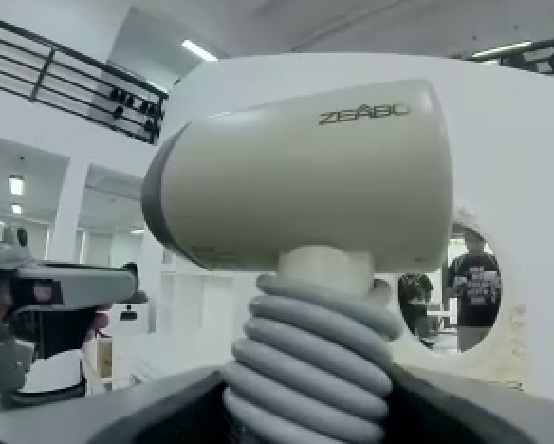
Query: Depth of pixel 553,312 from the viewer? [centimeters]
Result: 73 centimeters
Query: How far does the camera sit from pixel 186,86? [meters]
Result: 3.20 meters
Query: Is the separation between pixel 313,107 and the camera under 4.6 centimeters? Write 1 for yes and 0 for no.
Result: 0
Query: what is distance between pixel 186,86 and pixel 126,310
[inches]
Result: 99 inches
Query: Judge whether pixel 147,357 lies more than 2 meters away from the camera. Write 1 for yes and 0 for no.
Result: 0
